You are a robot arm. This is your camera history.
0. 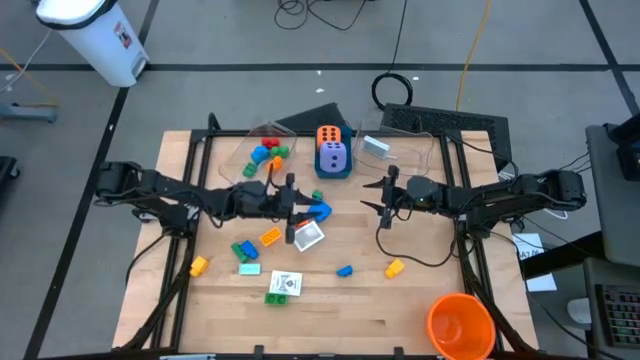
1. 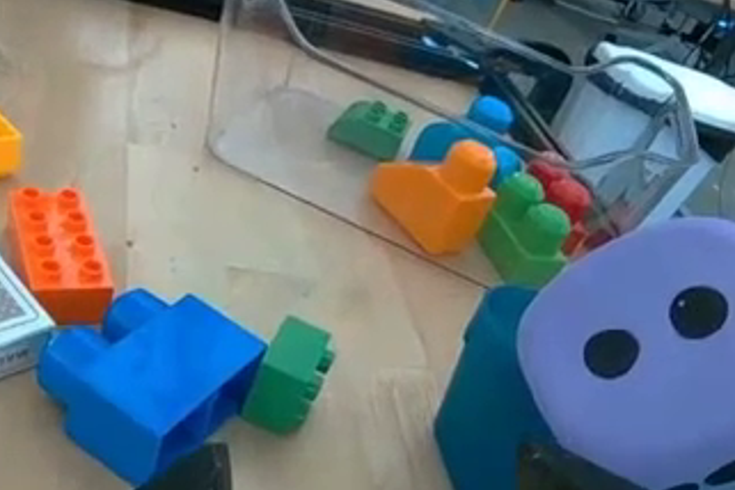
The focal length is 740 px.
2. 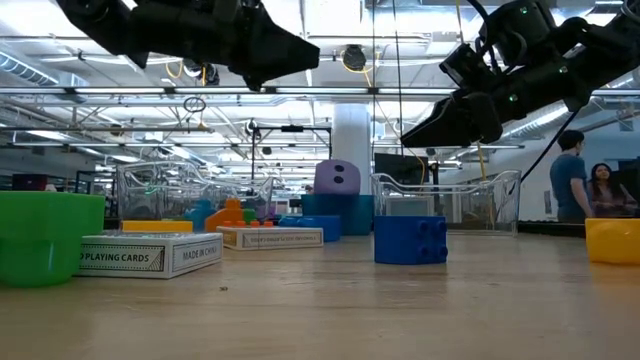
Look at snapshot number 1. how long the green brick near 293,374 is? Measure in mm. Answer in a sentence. Taking its longest dimension, the green brick near 293,374 measures about 44 mm.
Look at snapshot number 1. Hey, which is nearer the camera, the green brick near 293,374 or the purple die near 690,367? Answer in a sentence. For the green brick near 293,374 versus the purple die near 690,367, closer to the camera is the purple die.
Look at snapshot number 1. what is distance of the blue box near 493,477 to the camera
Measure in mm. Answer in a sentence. The blue box near 493,477 lies at roughly 258 mm from the camera.
